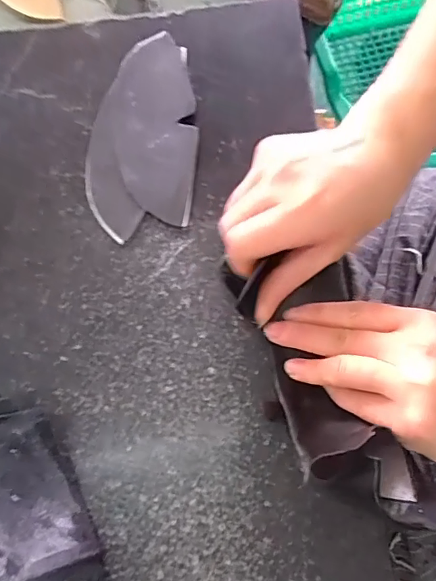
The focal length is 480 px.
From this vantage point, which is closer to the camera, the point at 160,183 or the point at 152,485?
the point at 152,485

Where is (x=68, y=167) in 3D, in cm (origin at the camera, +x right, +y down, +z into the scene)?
(-9.9, -7.9, 34.5)

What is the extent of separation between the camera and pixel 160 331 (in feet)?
0.992

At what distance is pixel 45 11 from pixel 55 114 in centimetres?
11.6

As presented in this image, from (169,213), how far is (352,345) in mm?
148

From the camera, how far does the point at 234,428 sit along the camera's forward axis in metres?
0.278

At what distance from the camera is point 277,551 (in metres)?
0.253

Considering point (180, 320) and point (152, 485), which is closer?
point (152, 485)

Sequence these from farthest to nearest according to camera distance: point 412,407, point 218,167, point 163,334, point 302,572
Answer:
point 218,167 → point 163,334 → point 302,572 → point 412,407

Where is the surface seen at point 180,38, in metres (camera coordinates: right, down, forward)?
(-0.024, -0.173, 0.371)

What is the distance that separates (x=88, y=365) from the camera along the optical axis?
299 mm

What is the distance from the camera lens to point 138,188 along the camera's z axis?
0.331m

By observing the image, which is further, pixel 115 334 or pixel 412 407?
pixel 115 334

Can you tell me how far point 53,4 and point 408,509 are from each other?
1.455 ft

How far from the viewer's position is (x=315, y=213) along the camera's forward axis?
0.246 meters

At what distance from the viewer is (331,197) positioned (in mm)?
247

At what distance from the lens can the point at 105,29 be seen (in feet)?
1.247

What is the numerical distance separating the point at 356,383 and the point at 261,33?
0.877 feet

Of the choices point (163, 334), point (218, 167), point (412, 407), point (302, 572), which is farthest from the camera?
point (218, 167)

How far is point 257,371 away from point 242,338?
0.023 metres

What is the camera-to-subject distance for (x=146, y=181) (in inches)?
13.05

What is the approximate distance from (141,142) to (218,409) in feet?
0.603

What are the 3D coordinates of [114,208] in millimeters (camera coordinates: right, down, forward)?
(-66, -50, 330)
